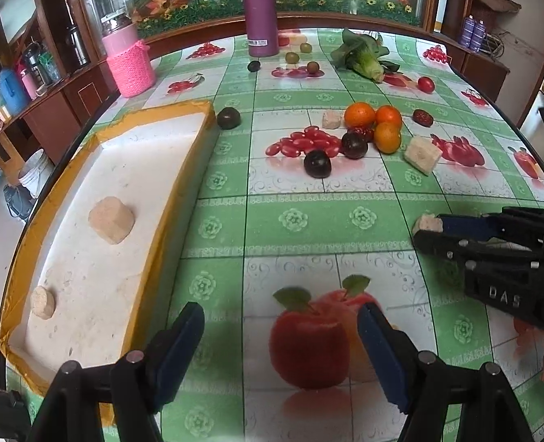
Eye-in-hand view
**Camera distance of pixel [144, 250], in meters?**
0.190 meters

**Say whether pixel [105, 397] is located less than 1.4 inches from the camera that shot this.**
nope

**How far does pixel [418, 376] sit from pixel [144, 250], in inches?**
8.1 inches

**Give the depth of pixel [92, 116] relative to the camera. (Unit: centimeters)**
35.9 centimeters

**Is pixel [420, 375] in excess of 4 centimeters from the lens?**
yep

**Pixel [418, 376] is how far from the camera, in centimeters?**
6.0 centimeters

